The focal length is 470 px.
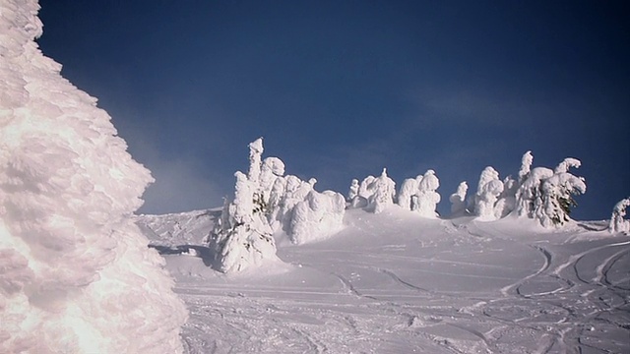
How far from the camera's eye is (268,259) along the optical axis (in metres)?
22.4

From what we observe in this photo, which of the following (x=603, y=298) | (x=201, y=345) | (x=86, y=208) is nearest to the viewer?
(x=86, y=208)

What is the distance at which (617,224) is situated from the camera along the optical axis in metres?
31.5

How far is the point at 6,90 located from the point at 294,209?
3364 cm

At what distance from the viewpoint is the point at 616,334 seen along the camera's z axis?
12.1 metres

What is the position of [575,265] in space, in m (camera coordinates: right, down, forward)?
(12.99, 4.40, 23.20)

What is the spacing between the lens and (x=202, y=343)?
9820 millimetres

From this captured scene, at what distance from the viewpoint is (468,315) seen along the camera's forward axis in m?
14.3

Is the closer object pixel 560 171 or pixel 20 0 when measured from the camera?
pixel 20 0

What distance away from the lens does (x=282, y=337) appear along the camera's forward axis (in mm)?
10820

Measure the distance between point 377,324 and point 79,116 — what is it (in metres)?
10.9

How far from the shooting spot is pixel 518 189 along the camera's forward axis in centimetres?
3797

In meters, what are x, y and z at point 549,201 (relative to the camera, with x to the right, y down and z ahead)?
(17.62, 1.81, 34.91)

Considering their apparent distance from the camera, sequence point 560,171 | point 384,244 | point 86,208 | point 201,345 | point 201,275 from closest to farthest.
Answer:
1. point 86,208
2. point 201,345
3. point 201,275
4. point 384,244
5. point 560,171

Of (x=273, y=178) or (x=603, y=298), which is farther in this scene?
(x=273, y=178)

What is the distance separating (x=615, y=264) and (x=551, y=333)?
13406 millimetres

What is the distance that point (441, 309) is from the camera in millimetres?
15180

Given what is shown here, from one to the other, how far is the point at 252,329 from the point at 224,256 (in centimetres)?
1070

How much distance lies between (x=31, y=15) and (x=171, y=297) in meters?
2.34

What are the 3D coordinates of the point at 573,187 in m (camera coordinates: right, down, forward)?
(20.07, 0.80, 36.12)

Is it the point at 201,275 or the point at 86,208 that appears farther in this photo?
the point at 201,275

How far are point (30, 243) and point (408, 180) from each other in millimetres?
40177

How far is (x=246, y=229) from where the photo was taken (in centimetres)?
2284
